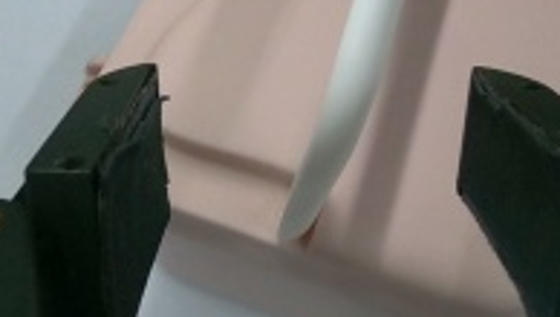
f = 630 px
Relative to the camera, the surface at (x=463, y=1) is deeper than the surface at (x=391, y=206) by 3 centimetres.
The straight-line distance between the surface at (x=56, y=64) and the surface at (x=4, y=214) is 32 centimetres.
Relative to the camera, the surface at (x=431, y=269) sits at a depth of 18 centimetres.
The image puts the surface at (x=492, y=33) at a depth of 21 centimetres.
